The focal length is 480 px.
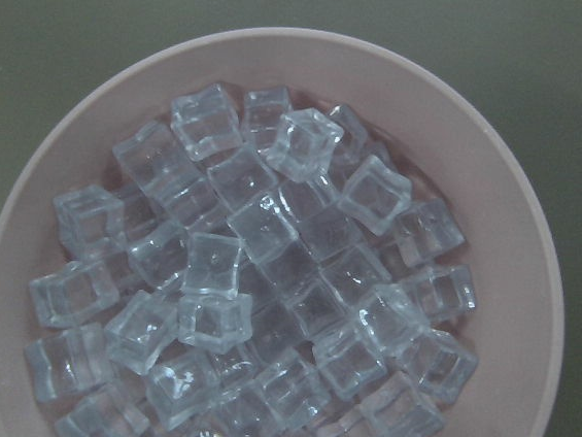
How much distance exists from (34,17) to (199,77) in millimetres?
178

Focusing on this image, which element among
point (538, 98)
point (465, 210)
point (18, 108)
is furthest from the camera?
point (18, 108)

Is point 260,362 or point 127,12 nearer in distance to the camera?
point 260,362

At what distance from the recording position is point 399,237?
0.20 meters

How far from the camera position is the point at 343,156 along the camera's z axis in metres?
0.20

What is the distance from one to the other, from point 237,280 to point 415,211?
8.0 cm

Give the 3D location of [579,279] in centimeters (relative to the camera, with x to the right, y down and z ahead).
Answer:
(15.1, 3.2, 25.0)

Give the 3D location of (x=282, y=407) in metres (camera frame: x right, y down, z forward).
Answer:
(-0.003, 0.077, 0.195)

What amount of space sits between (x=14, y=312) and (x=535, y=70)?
0.935 feet

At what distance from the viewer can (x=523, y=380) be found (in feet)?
0.57

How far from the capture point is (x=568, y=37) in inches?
10.80

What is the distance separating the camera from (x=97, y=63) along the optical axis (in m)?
0.29

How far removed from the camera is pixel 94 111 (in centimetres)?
18.0

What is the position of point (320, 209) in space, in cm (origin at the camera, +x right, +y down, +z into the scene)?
(1.3, -0.4, 20.3)

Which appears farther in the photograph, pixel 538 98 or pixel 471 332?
pixel 538 98

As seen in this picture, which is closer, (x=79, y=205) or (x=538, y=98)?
(x=79, y=205)

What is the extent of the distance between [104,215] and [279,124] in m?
0.08

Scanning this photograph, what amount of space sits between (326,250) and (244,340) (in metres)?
0.05

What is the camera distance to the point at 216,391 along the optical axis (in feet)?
0.63

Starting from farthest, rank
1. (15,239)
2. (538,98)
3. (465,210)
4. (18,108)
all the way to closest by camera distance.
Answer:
(18,108), (538,98), (465,210), (15,239)

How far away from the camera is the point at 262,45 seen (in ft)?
0.60

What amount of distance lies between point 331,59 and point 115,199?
0.10m

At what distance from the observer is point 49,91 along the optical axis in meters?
0.29
